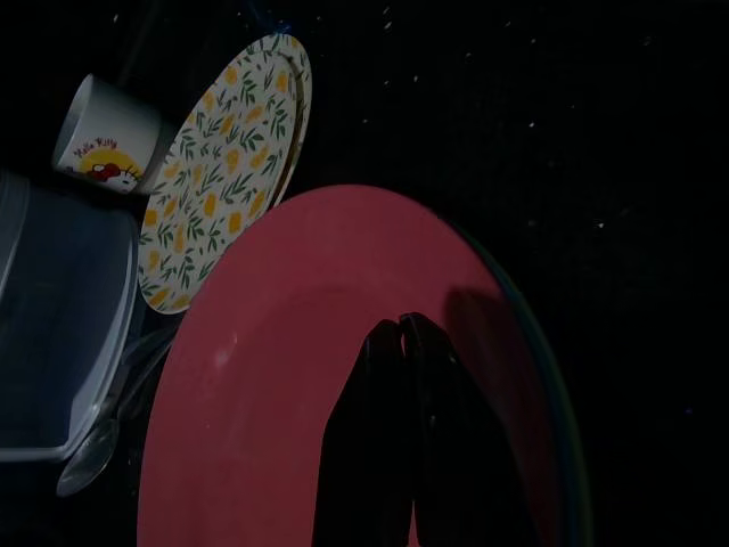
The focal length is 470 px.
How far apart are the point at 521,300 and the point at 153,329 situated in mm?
310

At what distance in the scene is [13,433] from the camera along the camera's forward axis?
0.356 meters

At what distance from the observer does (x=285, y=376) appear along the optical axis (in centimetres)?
20.0

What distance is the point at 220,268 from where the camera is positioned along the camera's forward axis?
0.744 feet

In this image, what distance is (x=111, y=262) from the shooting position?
0.391 meters

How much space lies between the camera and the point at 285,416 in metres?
0.195

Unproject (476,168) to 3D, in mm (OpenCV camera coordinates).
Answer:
(40, -38, 173)

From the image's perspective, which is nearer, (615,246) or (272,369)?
(615,246)

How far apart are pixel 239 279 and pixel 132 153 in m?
0.232

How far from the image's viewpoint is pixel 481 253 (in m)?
0.122

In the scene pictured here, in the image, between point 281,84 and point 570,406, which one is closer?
point 570,406

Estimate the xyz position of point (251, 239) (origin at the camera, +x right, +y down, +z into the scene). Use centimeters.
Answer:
(-5.5, -1.4, 21.3)

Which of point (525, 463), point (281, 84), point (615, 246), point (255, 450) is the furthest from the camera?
point (281, 84)

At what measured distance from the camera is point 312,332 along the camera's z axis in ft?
0.626

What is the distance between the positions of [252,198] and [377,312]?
15.7 cm

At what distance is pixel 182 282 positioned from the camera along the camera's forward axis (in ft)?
1.030

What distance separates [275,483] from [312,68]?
23.5 centimetres
